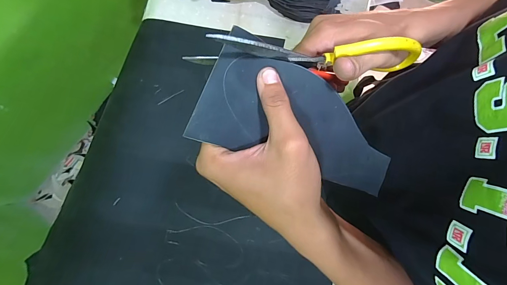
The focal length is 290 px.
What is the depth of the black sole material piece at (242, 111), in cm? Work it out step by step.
Edges: (195, 104), (389, 162)
Real size ≈ 16.7 cm
Size in pixels = √((389 − 195)² + (162 − 104)²) = 202 px
Depth = focal length × real size ÷ size in pixels = 290 × 16.7 ÷ 202 = 24.0 cm
